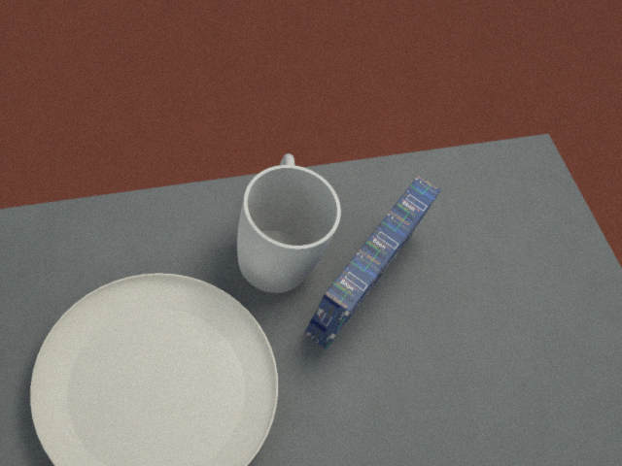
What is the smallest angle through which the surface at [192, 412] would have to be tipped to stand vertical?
90°.
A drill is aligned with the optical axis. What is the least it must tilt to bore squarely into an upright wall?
58°.
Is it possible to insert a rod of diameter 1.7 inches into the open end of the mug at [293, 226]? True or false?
True.
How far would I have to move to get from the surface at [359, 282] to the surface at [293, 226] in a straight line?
5.2 inches.
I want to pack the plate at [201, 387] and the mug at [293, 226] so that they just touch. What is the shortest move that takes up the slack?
1.2 inches.
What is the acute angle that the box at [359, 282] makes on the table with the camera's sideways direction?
55°.
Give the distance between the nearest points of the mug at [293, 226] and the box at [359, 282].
1.1 inches.
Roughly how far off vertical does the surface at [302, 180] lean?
0°.
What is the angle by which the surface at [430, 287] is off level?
0°.
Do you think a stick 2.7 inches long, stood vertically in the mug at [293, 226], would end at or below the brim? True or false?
True.
